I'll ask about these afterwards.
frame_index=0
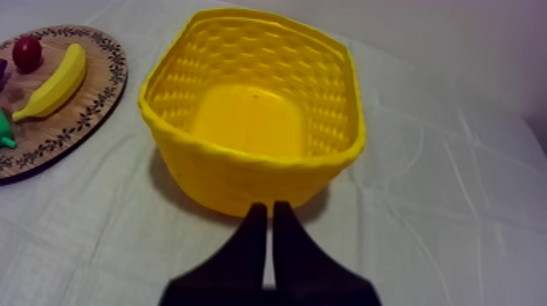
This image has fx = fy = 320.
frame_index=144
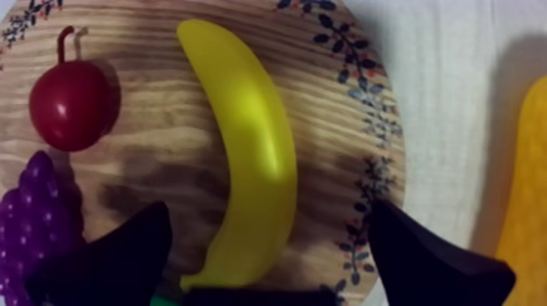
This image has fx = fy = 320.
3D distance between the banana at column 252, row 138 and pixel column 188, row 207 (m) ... 0.067
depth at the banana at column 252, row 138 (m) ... 0.130
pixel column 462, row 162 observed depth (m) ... 0.179
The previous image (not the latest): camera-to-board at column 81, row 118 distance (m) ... 0.299
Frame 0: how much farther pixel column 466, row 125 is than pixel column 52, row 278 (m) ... 0.319
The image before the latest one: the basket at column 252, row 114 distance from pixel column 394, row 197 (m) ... 0.196
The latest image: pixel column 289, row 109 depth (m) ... 0.161
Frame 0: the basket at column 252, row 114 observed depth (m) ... 0.379
